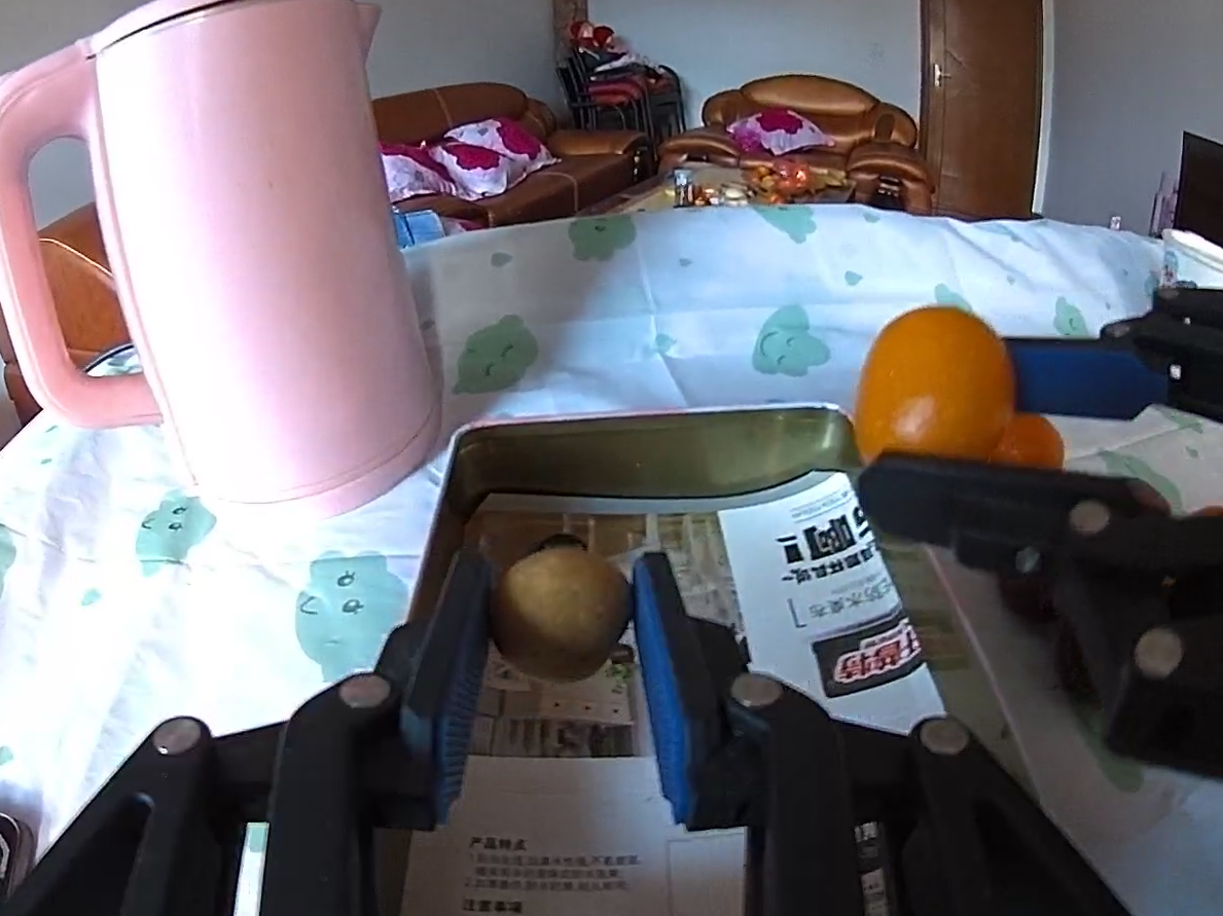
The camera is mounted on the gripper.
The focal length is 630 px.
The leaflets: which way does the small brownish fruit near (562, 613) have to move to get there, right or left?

right

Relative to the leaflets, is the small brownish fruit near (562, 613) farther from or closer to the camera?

closer

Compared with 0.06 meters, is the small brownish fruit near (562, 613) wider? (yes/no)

No

